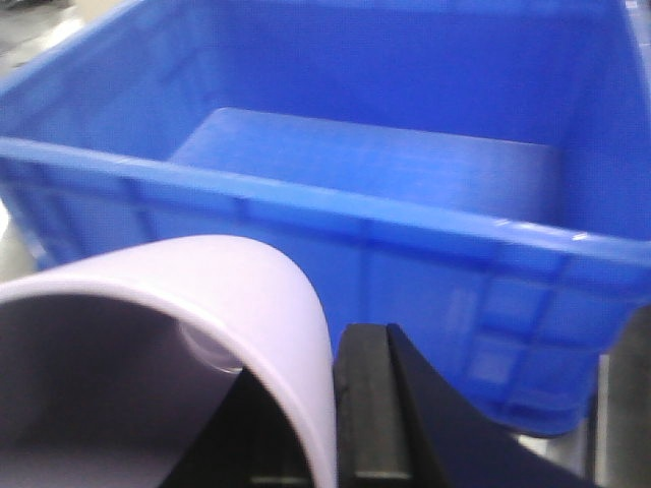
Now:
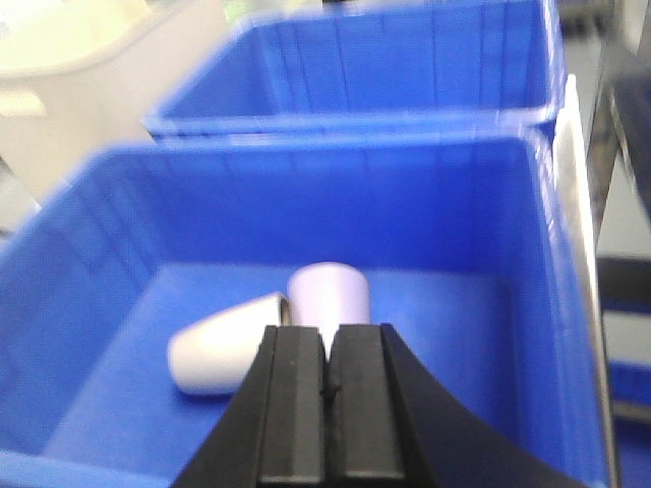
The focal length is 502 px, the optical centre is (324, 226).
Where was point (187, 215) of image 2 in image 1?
[254, 52]
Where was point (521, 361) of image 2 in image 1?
[573, 210]
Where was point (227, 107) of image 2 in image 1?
out of view
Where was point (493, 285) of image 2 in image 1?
[546, 158]
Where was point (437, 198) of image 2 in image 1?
[514, 56]
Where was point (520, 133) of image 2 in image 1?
out of view
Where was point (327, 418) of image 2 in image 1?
on the gripper
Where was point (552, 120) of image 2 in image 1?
out of view
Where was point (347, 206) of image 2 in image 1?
[420, 57]
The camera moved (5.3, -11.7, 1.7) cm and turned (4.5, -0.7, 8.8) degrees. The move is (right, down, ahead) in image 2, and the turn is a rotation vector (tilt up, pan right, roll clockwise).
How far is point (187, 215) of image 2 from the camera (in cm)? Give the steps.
Match in image 1: (254, 52)
Lens distortion: small
Corrected for the turn = (254, 52) rotated by (-4.5, 0.7, -8.8) degrees = (240, 107)
Disparity in y = 107 - 215 = -108 px
Pixels from centre = 107 - 226 = -119 px
Depth = (focal length * move down - pixels from centre * move ahead) / disparity = (502 * (-11.7) - (-119) * 1.7) / (-108) = (-5873.4 - (-202.3)) / (-108) = -5671.1 / (-108) = 52.5 cm
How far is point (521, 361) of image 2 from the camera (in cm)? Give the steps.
Match in image 1: (573, 210)
Lens distortion: small
Corrected for the turn = (573, 210) rotated by (-4.5, 0.7, -8.8) degrees = (578, 211)
Disparity in y = 211 - 361 = -150 px
Pixels from centre = 211 - 226 = -15 px
Depth = (focal length * move down - pixels from centre * move ahead) / disparity = (502 * (-11.7) - (-15) * 1.7) / (-150) = (-5873.4 - (-25.5)) / (-150) = -5847.9 / (-150) = 39.0 cm
